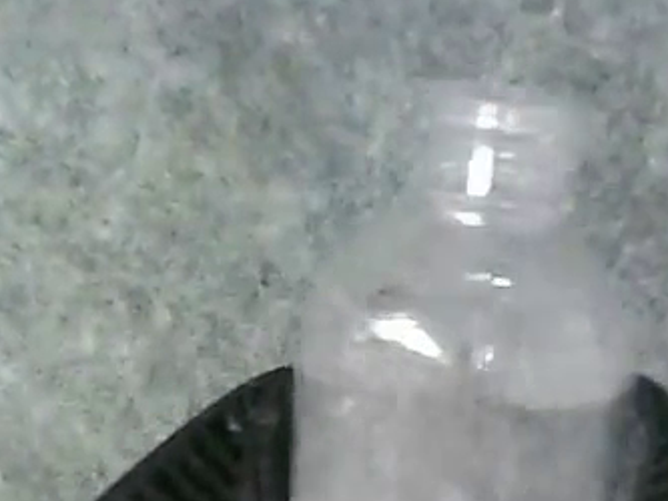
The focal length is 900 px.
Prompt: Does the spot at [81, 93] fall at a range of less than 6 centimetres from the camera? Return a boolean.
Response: False

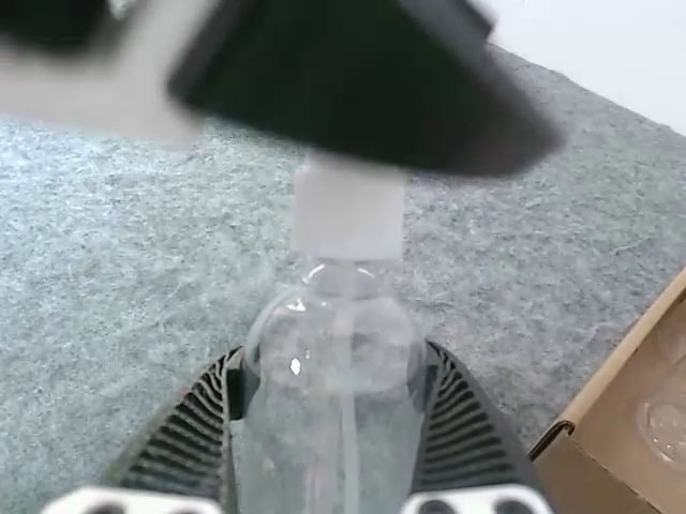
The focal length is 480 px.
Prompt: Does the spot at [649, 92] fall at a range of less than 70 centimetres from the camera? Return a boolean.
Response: True

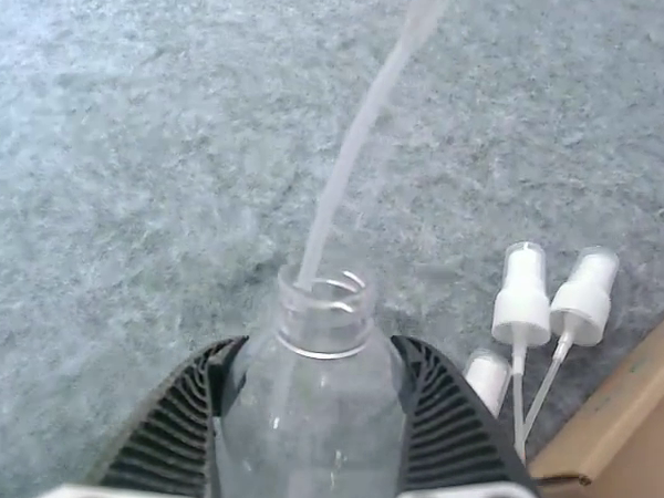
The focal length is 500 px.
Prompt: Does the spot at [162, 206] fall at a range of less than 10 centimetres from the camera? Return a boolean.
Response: False

